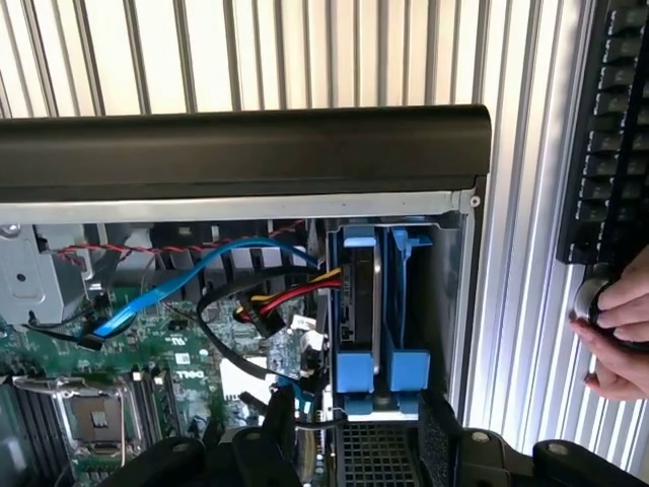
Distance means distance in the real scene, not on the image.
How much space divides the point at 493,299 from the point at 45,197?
368 millimetres

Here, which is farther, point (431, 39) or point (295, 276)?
point (431, 39)

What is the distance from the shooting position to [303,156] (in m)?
0.180

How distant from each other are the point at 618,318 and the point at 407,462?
211 mm

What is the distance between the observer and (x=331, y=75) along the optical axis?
0.329 metres

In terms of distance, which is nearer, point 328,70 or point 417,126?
point 417,126

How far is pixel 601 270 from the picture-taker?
1.232 ft

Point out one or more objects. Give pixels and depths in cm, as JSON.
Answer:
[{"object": "disk", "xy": [357, 289], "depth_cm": 21.9}]

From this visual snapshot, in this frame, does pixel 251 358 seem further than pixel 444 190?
Yes

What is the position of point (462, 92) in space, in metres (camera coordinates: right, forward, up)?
(0.116, 0.332, 0.130)

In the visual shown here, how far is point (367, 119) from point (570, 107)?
0.253 m

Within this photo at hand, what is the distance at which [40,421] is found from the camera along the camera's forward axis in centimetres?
40.5

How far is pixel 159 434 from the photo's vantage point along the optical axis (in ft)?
1.303

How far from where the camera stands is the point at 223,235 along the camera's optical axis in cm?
25.6

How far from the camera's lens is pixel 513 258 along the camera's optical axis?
37.7 cm

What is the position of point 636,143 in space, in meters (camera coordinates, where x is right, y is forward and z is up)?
(0.244, 0.308, 0.082)

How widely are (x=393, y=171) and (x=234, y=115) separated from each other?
0.077 metres

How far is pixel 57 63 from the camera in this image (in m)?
0.328
